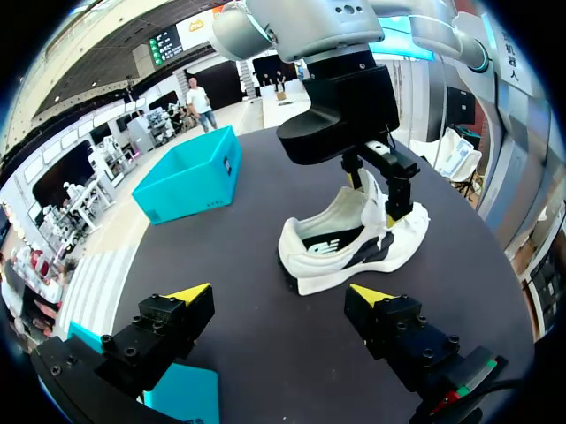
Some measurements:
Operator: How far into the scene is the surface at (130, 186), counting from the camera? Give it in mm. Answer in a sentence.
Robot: The camera is 3532 millimetres from the surface at (130, 186).
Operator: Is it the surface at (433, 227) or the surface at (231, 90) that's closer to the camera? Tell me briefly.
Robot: The surface at (433, 227), by the look of it.
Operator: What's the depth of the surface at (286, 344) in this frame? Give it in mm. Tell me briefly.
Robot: Roughly 228 millimetres.
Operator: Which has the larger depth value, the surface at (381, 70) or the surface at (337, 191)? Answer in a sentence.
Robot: The surface at (337, 191) lies farther out.
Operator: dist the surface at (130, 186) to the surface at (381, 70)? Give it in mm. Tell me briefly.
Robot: Approximately 5202 millimetres.
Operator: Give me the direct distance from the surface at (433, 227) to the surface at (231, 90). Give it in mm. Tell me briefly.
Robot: Looks like 7854 millimetres.
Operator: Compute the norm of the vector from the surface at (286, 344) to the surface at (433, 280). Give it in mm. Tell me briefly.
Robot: Somewhere around 269 millimetres.
